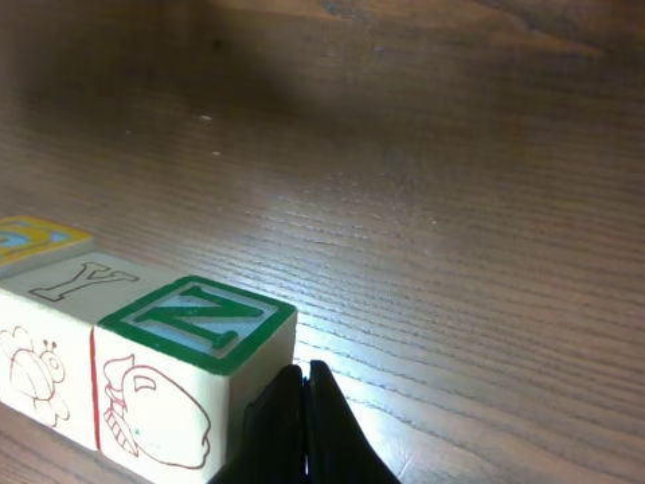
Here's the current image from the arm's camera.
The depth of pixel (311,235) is 20.4 cm.
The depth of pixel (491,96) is 18.5 cm.
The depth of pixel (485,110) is 18.5 cm.
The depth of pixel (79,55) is 21.6 cm.
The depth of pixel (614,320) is 18.5 cm.
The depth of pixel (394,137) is 19.3 cm.
